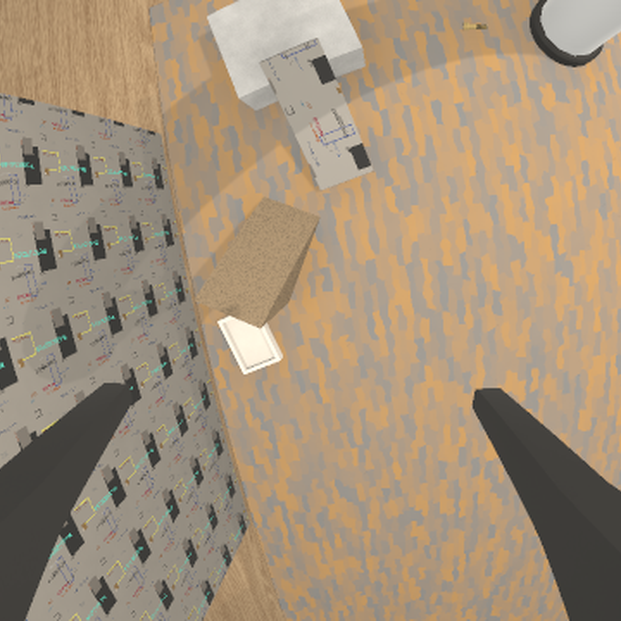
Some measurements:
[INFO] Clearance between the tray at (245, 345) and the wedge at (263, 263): 1.5 centimeters
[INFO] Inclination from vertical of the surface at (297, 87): 62°
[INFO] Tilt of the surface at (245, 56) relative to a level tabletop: 0°
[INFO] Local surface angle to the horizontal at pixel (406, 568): 0°
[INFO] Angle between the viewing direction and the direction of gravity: 16°
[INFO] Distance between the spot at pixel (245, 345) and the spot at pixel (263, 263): 12.9 centimeters
